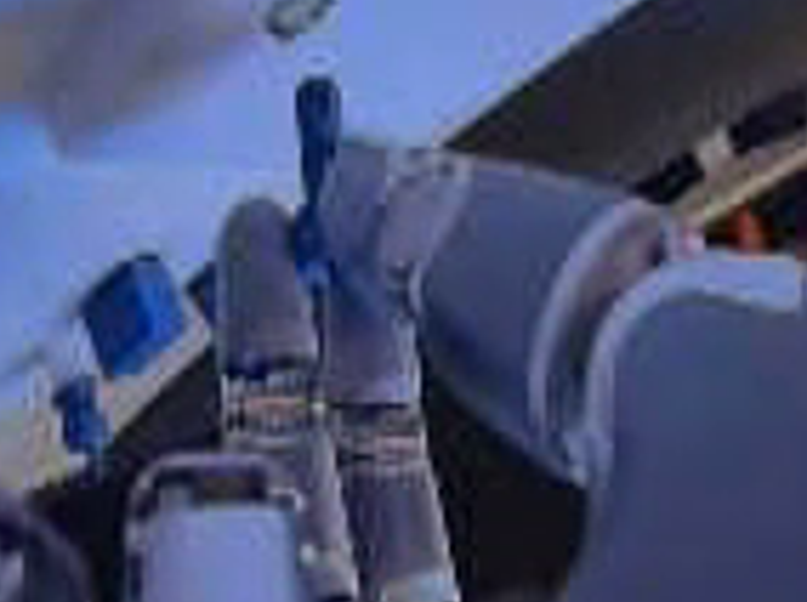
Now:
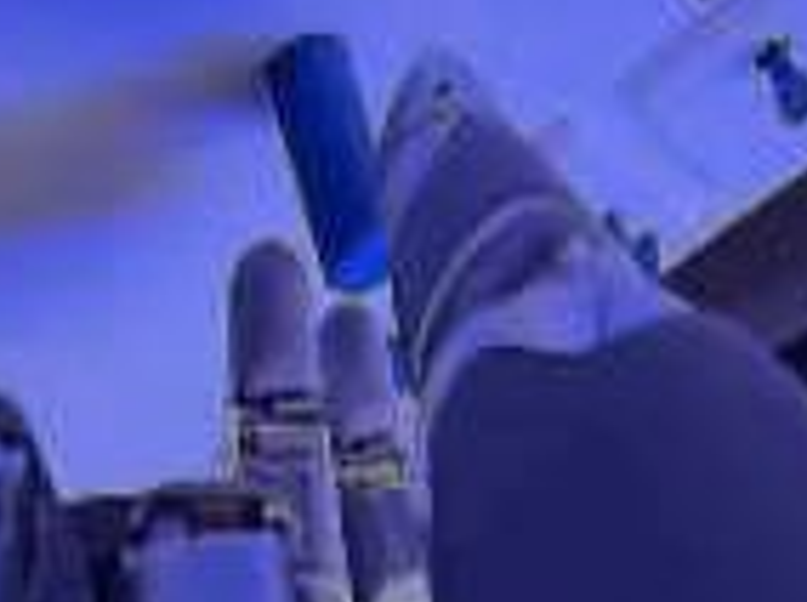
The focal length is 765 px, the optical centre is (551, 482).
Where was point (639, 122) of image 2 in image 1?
[110, 152]
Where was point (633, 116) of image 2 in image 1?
[90, 153]
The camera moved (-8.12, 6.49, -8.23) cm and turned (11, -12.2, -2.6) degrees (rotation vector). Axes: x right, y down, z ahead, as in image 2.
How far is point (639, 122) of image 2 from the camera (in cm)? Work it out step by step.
Same point in image 1: (110, 152)
Lens distortion: too large to triangulate
Estimated depth ~ 23.3 cm
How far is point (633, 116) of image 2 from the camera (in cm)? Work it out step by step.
Same point in image 1: (90, 153)
Lens distortion: too large to triangulate
Estimated depth ~ 22.8 cm
